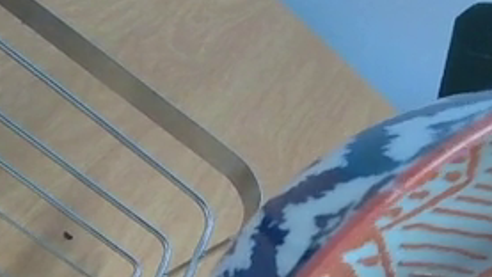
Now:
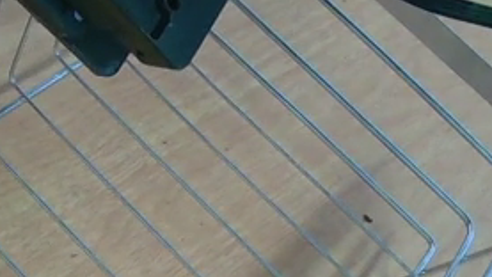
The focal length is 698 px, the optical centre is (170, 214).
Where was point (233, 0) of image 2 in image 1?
out of view
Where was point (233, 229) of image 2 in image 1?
out of view
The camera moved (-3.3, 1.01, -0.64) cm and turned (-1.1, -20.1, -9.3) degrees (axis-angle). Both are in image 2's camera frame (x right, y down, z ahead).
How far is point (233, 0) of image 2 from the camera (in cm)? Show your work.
In image 1: out of view, so can't triangulate
Estimated depth ≈ 43.5 cm
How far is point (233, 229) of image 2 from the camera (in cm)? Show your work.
In image 1: out of view, so can't triangulate
Estimated depth ≈ 35.5 cm
